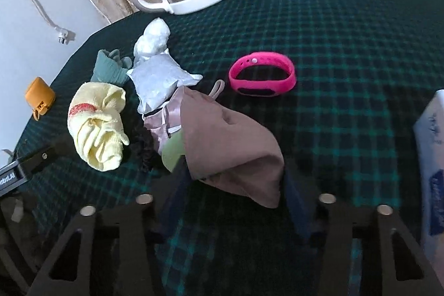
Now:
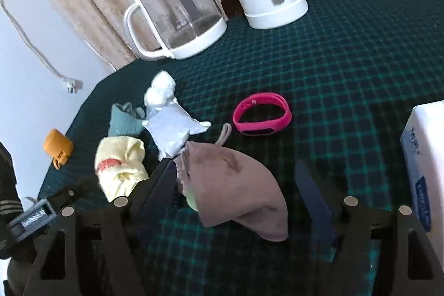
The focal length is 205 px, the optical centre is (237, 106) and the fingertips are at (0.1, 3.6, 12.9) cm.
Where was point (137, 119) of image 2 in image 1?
[123, 68]
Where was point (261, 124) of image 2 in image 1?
[260, 84]
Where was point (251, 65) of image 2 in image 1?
[255, 26]
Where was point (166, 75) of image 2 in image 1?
[162, 22]
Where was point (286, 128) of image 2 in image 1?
[288, 92]
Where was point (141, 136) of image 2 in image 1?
[124, 86]
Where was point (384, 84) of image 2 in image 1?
[398, 68]
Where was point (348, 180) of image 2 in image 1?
[354, 161]
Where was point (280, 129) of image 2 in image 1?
[282, 92]
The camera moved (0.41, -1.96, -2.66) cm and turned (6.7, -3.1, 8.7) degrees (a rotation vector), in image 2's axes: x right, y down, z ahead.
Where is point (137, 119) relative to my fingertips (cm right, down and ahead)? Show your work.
In image 1: (123, 68)
Lens distortion: too large to triangulate
Depth by eye ≈ 29.0 cm
Right of the camera ≈ -15.4 cm
Down from the camera ≈ 1.9 cm
Offset = (right, down, depth) - fingertips = (-15.4, 1.9, 29.0) - (0.1, 3.6, 12.9) = (-15.5, -1.7, 16.1) cm
Between the fingers? no
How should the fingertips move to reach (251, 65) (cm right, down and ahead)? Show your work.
In image 1: (255, 26)
Lens distortion: too large to triangulate
Depth by eye ≈ 29.1 cm
Right of the camera ≈ 2.0 cm
Down from the camera ≈ -6.0 cm
Offset = (right, down, depth) - fingertips = (2.0, -6.0, 29.1) - (0.1, 3.6, 12.9) = (1.9, -9.6, 16.2) cm
Between the fingers? no
